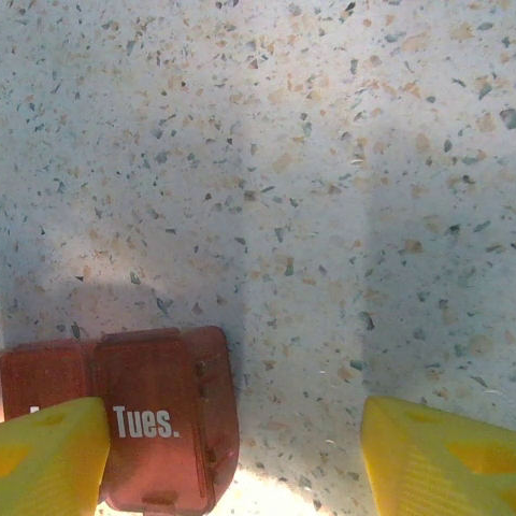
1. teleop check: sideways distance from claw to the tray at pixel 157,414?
Left by 17 mm.
